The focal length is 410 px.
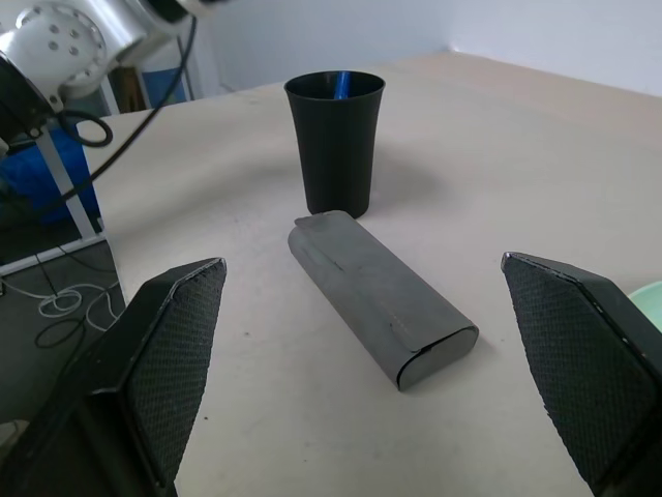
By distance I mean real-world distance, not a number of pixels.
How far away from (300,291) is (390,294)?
0.243 ft

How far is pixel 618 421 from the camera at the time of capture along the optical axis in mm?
63

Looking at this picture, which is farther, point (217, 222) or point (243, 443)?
point (217, 222)

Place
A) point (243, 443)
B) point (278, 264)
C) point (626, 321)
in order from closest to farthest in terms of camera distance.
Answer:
point (626, 321), point (243, 443), point (278, 264)

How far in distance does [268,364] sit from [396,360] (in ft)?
0.260

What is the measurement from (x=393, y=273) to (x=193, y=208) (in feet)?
0.750

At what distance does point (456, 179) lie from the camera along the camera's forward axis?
1.391 ft

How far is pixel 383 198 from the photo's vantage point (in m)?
0.406

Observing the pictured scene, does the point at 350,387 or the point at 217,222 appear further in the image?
the point at 217,222

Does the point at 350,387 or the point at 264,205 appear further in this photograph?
the point at 264,205

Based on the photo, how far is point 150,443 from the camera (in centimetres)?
6.2

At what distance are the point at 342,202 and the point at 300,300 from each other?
0.381ft

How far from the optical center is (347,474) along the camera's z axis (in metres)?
0.196

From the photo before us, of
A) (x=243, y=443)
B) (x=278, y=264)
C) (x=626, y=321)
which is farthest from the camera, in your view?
(x=278, y=264)

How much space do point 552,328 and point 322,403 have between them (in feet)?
0.558

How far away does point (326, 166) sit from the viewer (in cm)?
35.3

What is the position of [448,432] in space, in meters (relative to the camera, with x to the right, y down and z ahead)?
(0.060, 0.094, 0.209)

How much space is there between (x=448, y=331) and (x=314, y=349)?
82 millimetres

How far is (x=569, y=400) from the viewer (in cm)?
7.4

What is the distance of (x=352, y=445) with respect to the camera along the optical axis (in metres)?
0.207

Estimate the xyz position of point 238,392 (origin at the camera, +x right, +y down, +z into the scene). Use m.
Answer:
(-0.053, 0.085, 0.238)

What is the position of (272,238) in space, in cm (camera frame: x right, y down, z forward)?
(-4.9, -0.7, 35.9)

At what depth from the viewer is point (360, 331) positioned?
252mm
